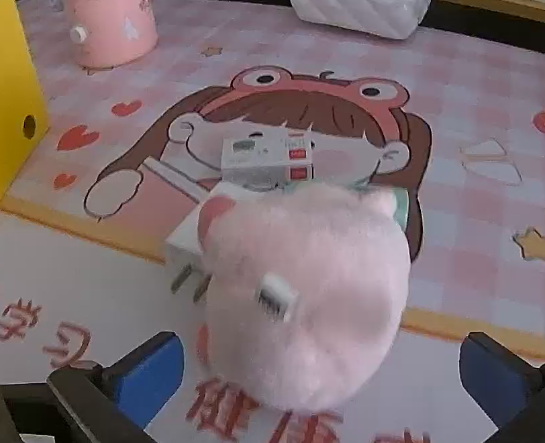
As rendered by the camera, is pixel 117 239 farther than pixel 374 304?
Yes

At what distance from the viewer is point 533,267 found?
0.769 ft

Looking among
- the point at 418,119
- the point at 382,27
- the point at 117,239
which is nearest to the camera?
the point at 117,239

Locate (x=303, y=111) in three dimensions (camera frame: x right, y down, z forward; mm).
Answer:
(22, -78, 351)

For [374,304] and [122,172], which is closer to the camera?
[374,304]

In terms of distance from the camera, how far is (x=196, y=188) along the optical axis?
0.297m

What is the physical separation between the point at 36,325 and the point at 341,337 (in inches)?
6.43

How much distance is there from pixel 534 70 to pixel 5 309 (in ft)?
1.454

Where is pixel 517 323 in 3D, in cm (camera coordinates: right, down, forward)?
(11.4, 4.8, 21.2)

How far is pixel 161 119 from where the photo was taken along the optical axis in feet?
1.174

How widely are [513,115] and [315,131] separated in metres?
0.151

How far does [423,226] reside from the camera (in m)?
0.262

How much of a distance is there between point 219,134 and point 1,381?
0.690ft

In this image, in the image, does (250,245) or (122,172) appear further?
(122,172)

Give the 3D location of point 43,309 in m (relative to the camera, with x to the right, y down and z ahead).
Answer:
(-0.118, 0.045, 0.238)

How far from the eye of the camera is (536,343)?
20.2cm

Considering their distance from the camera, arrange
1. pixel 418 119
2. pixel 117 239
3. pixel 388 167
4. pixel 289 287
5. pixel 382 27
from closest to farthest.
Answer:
pixel 289 287 < pixel 117 239 < pixel 388 167 < pixel 418 119 < pixel 382 27

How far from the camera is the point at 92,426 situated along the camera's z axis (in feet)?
0.232

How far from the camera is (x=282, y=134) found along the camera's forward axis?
33.2 centimetres

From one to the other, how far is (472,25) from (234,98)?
266 millimetres

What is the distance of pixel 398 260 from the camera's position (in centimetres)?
16.2

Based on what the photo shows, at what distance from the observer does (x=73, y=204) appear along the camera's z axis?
296mm

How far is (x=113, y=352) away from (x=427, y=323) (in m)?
0.144
